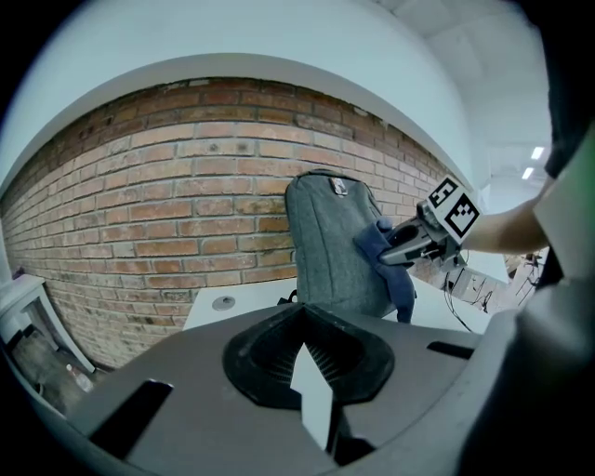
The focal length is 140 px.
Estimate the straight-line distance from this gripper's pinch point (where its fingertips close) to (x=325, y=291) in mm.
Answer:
137

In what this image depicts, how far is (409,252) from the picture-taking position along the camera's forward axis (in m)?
0.201

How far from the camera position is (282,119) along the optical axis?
371mm

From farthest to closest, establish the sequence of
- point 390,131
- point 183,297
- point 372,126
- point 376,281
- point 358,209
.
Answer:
point 390,131, point 372,126, point 183,297, point 358,209, point 376,281

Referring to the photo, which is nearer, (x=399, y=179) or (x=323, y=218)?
(x=323, y=218)

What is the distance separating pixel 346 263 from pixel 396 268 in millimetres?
98

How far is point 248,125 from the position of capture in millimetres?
344

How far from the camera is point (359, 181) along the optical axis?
1.422 ft

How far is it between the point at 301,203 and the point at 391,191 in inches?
21.29

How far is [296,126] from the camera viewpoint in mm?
391

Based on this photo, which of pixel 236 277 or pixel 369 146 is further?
pixel 369 146

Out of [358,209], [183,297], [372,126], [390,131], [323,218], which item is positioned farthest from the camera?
[390,131]

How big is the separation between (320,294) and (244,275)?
0.306m

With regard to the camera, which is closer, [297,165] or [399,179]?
[297,165]

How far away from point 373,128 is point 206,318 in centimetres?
90.6

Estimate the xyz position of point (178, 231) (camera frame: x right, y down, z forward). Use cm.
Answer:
(-36.7, -1.6, 34.4)

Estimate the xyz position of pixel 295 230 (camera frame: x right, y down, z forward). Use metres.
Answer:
(-0.011, -0.013, 0.297)

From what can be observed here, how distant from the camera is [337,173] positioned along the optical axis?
0.421m

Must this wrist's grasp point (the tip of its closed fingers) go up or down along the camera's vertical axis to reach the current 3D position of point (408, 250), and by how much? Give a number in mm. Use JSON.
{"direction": "up", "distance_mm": 29}

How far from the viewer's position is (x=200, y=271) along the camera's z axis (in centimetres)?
39.0

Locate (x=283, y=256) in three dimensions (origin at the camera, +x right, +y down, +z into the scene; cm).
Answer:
(-6.0, 6.9, 47.7)

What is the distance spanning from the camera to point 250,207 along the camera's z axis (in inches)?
16.01

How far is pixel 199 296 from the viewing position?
14.15 inches

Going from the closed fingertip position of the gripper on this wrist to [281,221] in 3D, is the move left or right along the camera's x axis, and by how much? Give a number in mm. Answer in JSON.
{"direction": "left", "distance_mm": 70}

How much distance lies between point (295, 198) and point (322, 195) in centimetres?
7.6

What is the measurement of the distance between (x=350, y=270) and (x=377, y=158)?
0.556 m

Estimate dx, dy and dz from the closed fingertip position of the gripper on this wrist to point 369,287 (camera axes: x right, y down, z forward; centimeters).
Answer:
(12.5, 4.6, 13.5)
